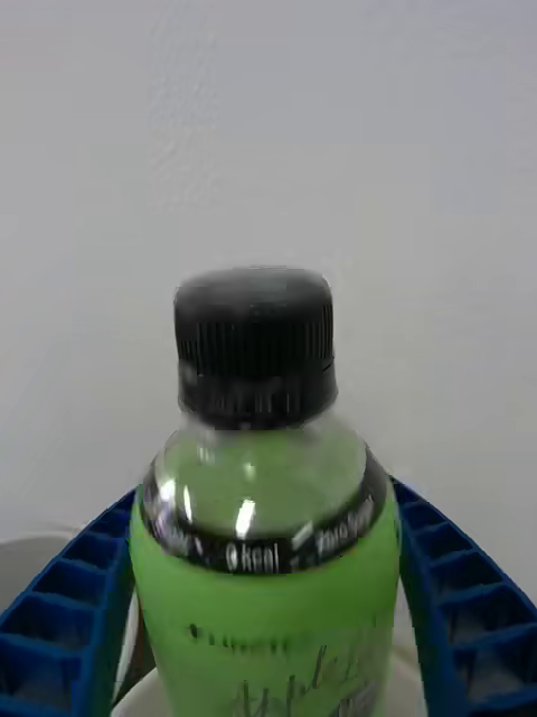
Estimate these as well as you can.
The photo places point (69, 195) at a depth of 25 cm.
Along the camera's viewing axis, point (216, 148) is 23 cm out.
Along the camera's viewing axis, point (79, 235) is 26 cm out.
The photo places point (395, 370) at a depth of 24 cm.
The camera is separated from point (49, 478) by 34 cm.
As the crow flies, point (69, 195) to point (60, 270) is 4 cm.
